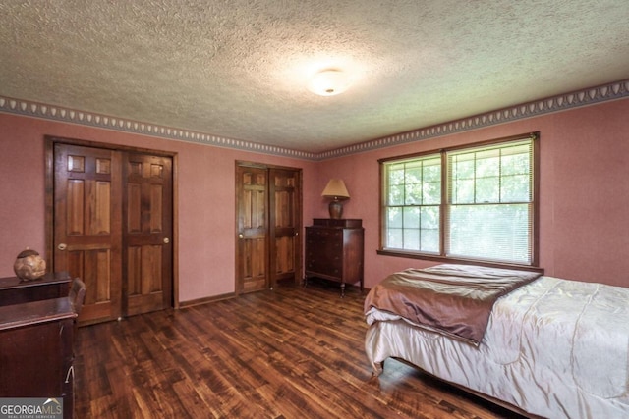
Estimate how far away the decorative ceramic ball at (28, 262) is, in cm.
220.7
